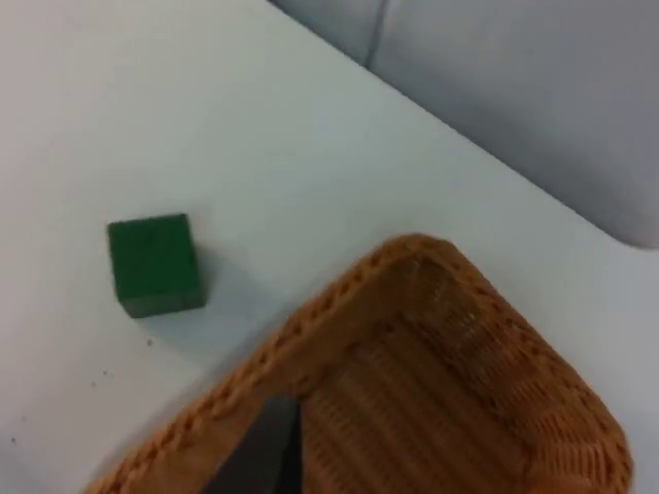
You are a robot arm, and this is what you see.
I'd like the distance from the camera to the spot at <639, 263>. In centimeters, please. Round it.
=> 47 cm
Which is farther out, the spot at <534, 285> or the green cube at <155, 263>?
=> the spot at <534, 285>
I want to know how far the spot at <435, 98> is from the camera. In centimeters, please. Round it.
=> 52 cm
